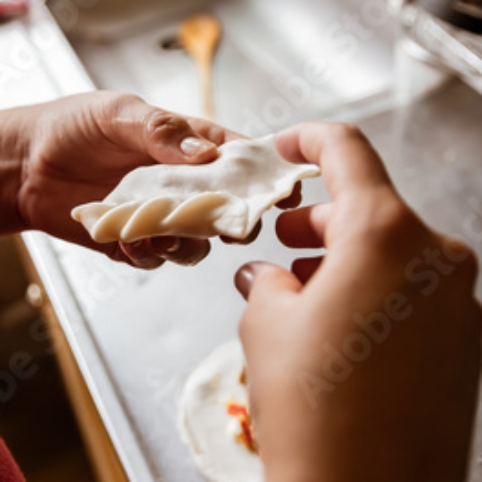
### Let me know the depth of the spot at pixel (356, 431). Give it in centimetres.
The spot at pixel (356, 431) sits about 44.1 centimetres away.

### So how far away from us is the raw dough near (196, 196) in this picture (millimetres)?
547 millimetres.

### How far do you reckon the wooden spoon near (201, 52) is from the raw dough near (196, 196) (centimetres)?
52.7 centimetres or so.

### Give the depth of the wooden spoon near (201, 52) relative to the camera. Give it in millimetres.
The depth is 1052 millimetres.

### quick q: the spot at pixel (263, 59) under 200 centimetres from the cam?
yep

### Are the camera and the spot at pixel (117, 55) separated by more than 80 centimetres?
yep

